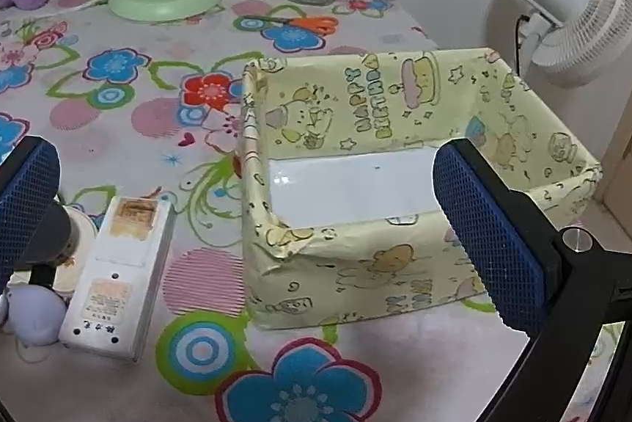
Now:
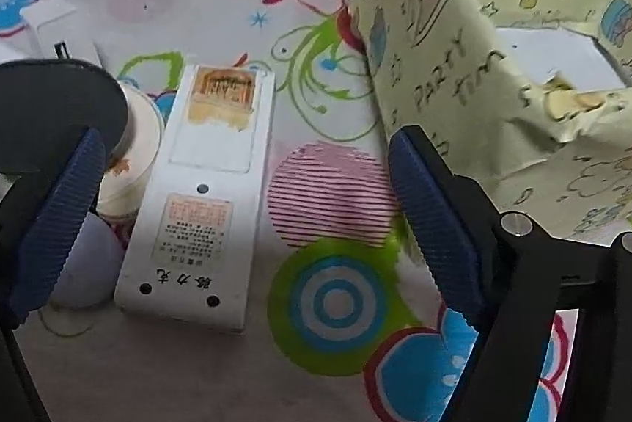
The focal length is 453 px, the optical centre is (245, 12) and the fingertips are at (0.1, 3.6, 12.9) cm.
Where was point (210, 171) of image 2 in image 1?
[120, 265]
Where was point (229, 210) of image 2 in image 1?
[130, 289]
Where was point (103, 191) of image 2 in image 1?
[57, 275]
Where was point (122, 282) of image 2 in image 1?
[63, 327]
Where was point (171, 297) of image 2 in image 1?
[91, 337]
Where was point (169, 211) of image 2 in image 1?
[93, 288]
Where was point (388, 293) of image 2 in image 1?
[238, 346]
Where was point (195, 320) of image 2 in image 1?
[105, 352]
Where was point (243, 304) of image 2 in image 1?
[133, 343]
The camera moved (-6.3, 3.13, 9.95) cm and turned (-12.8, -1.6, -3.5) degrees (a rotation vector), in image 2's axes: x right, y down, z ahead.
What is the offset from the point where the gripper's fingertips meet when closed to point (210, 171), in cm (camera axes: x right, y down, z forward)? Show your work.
In image 1: (120, 265)
Lens distortion: too large to triangulate
Depth by eye ≈ 16.7 cm
Right of the camera ≈ -1.3 cm
Down from the camera ≈ 6.1 cm
From the fingertips = (right, down, depth) - fingertips = (-1.3, 6.1, 16.7) - (0.1, 3.6, 12.9) = (-1.4, 2.5, 3.8) cm
If I closed now, would that point be between the fingertips? no
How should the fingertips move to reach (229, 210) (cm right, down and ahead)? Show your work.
In image 1: (130, 289)
Lens distortion: too large to triangulate
Depth by eye ≈ 15.4 cm
Right of the camera ≈ -0.6 cm
Down from the camera ≈ 7.2 cm
From the fingertips = (right, down, depth) - fingertips = (-0.6, 7.2, 15.4) - (0.1, 3.6, 12.9) = (-0.7, 3.6, 2.5) cm
If I closed now, would that point be between the fingertips? no
